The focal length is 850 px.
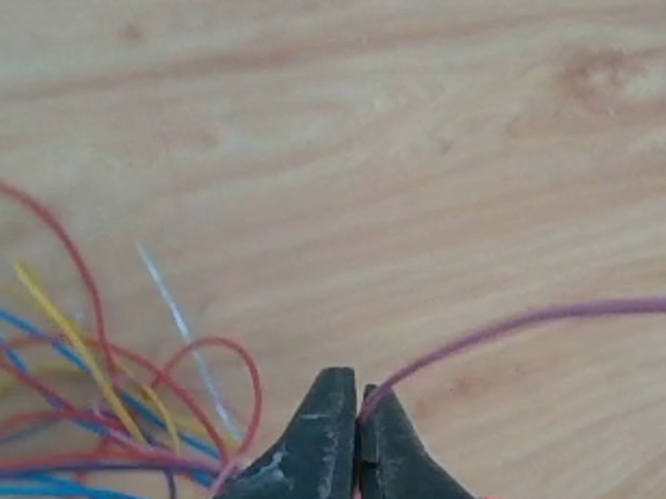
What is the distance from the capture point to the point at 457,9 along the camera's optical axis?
0.360 meters

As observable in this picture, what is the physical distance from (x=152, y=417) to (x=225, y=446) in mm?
24

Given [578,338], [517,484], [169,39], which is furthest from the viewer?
[169,39]

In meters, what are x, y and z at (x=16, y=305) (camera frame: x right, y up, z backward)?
(-0.098, -0.018, -0.264)

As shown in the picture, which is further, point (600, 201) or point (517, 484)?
point (600, 201)

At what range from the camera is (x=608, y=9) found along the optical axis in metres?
0.380

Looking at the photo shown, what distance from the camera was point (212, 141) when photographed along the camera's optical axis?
30.5 centimetres

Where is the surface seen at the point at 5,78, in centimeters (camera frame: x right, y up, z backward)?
(-11.4, 5.9, -29.9)

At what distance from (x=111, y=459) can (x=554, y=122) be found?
21.5 cm

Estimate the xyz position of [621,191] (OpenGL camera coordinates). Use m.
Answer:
(0.115, 0.023, -0.334)

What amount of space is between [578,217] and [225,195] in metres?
0.135

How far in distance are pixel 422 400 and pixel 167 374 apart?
0.272ft

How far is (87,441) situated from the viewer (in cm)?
25.0

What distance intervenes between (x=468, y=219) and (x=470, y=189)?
0.013m

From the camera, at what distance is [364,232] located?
0.988ft

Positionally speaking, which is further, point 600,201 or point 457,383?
point 600,201

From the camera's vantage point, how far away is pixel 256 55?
0.327 m

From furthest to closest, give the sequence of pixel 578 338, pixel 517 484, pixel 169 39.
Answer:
pixel 169 39, pixel 578 338, pixel 517 484

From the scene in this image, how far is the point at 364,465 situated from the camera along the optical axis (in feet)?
0.331

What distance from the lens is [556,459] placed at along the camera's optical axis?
0.277 meters

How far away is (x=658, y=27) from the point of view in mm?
381

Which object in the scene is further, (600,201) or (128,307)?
(600,201)

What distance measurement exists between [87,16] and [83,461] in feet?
0.544
